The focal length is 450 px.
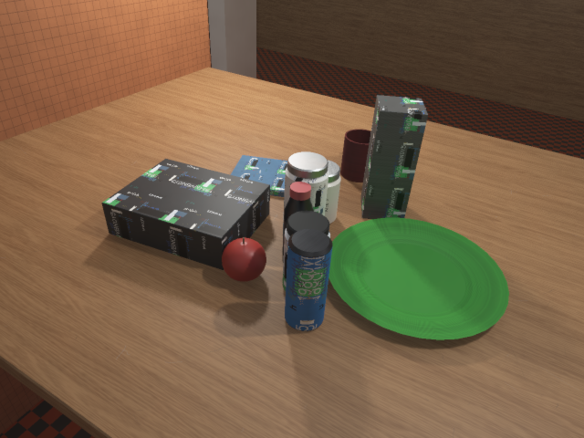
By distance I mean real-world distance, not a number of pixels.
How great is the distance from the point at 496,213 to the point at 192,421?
0.651 m

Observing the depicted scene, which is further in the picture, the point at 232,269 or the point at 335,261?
the point at 335,261

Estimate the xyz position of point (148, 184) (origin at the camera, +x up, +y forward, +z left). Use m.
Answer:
(0.057, 0.751, 0.241)

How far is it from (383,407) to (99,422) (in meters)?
0.309

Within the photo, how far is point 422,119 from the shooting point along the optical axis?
691 mm

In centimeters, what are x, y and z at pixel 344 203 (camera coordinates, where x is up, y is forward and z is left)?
(3.0, 84.6, -10.0)

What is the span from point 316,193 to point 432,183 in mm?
365

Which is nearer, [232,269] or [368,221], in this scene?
[232,269]

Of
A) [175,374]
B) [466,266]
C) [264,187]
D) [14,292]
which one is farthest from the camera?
[264,187]

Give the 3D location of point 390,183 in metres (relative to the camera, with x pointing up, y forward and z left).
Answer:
(0.060, 0.760, -0.168)

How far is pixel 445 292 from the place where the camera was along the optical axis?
0.652m

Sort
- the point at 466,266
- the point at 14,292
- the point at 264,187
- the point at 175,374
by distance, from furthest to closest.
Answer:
the point at 264,187
the point at 466,266
the point at 14,292
the point at 175,374

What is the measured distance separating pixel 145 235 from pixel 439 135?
772 mm

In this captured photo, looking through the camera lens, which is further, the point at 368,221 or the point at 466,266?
the point at 368,221

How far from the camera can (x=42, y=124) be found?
1.061 m

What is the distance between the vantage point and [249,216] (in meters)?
0.719

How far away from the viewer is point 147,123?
1.102 meters

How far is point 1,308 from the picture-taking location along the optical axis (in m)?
0.596

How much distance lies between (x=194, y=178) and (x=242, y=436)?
444 millimetres

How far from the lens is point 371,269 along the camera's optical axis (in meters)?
0.687

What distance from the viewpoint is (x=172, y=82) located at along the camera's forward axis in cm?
135.5

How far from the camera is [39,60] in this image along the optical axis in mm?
1006

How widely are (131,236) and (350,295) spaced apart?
0.361 metres
